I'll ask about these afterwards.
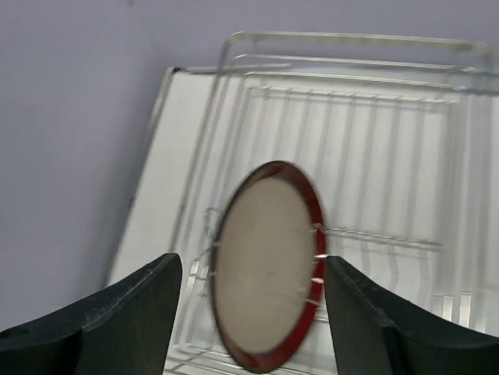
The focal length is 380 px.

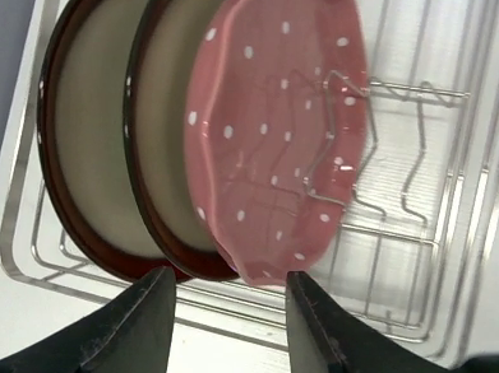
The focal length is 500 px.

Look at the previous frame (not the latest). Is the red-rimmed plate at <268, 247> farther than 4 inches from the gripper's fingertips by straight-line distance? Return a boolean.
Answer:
True
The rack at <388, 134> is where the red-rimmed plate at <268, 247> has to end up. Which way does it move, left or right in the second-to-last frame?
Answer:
Right
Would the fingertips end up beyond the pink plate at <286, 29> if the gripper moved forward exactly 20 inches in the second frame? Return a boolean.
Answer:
True
